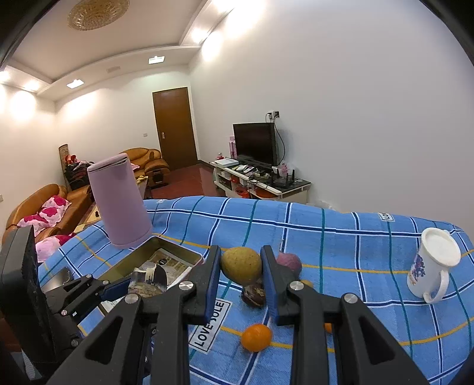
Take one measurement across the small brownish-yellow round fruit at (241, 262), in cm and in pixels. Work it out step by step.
Actual size ≈ 2.4 cm
Endpoints: (241, 246), (241, 285)
Size in pixels = 285 − 246 = 39 px
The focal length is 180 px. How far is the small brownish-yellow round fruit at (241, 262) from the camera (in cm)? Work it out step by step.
Depth = focal length × actual size ÷ size in pixels = 180 × 2.4 ÷ 39 = 11.1 cm
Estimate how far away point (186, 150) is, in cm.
427.2
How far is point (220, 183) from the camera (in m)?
2.638
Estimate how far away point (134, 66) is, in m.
2.674
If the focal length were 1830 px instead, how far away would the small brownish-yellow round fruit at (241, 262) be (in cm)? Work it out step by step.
Depth = focal length × actual size ÷ size in pixels = 1830 × 2.4 ÷ 39 = 112.6 cm
